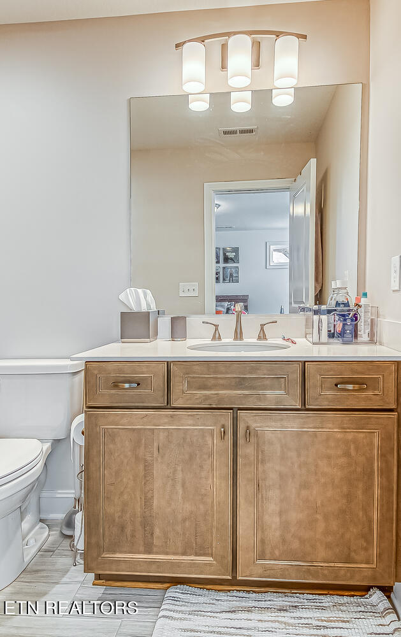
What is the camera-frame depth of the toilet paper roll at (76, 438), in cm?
184.6
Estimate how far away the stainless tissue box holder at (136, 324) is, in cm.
189.9
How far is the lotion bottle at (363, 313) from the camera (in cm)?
177.6
